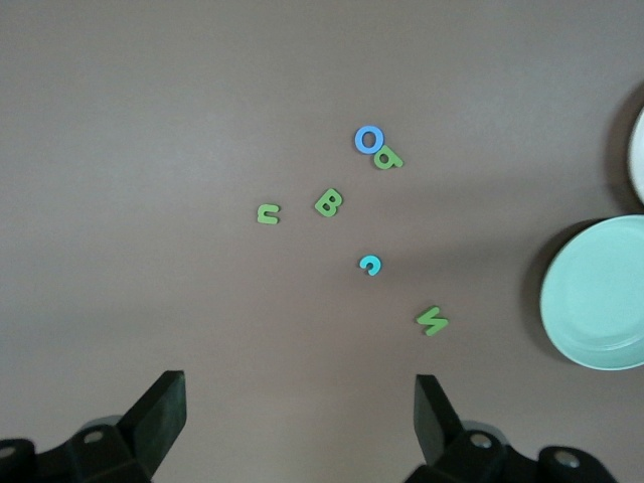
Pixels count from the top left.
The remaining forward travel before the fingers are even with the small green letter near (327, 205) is 32.3 centimetres.
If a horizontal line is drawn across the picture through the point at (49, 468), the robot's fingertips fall above it.
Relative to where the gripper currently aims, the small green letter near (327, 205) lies 1.3 centimetres to the right and 8.3 centimetres up.
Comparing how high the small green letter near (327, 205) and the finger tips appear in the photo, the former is higher.
